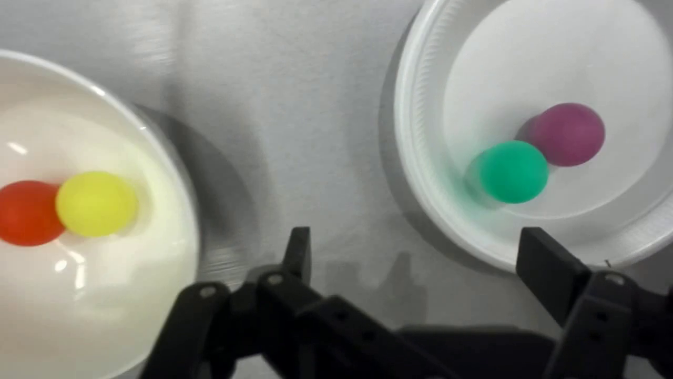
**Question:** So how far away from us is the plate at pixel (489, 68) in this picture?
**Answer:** Approximately 245 millimeters

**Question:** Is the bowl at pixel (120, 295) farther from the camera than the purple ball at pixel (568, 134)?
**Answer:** Yes

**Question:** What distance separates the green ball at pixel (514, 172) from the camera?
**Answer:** Approximately 220 millimeters

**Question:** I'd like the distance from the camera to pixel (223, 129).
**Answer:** Approximately 251 millimeters

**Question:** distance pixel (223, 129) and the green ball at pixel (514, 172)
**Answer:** Approximately 181 millimeters

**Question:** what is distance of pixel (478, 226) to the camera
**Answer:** Approximately 252 millimeters

